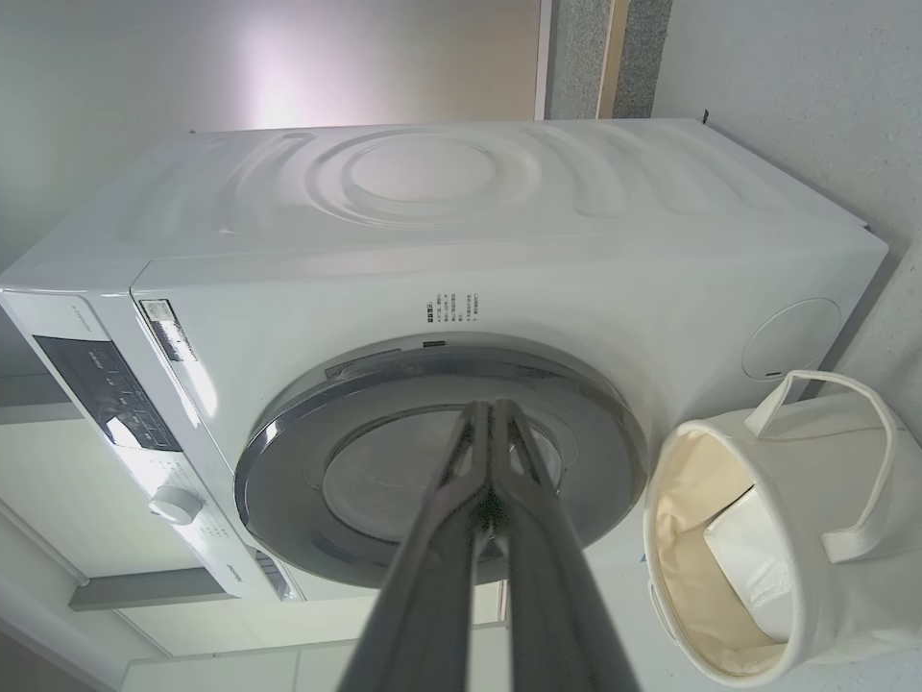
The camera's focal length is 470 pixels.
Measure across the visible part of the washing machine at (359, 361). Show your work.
Real size ≈ 82.9 cm
Opposite edges: (53, 374), (831, 343)
Size in the image = sqrt((831 - 53)^2 + (374 - 343)^2) = 779 px
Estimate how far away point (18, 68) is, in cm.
102.8
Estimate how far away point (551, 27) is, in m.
1.086
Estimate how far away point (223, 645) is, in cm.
224.3
